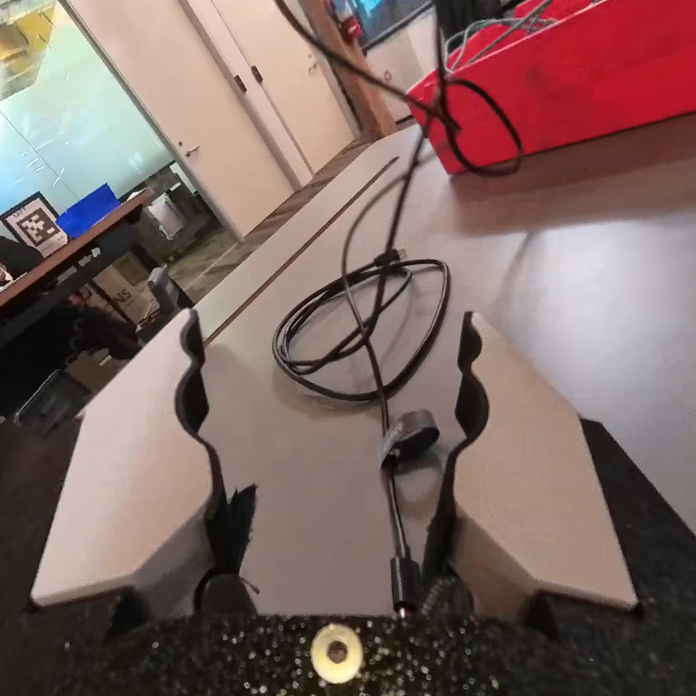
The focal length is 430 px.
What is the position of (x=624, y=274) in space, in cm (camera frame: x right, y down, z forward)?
(15.7, -4.2, 25.3)

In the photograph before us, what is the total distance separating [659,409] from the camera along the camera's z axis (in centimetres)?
18.4

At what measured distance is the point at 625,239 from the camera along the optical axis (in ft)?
0.91

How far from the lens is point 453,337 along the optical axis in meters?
0.29

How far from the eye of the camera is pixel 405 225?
0.48m

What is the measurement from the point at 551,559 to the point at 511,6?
2252 millimetres

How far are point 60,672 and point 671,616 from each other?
0.253ft

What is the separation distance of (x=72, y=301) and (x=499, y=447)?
178.1 centimetres

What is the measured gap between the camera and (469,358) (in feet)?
0.41

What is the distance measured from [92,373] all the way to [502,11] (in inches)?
80.77

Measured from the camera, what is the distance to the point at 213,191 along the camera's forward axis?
13.547 feet

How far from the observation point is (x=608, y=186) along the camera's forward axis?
33.1cm

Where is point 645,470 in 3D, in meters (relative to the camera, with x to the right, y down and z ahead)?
(0.113, 0.047, 0.169)

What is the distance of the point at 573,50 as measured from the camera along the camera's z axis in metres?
0.35

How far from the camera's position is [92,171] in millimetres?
3460

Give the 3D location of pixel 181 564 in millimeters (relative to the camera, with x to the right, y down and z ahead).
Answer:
(-26, 33, 65)
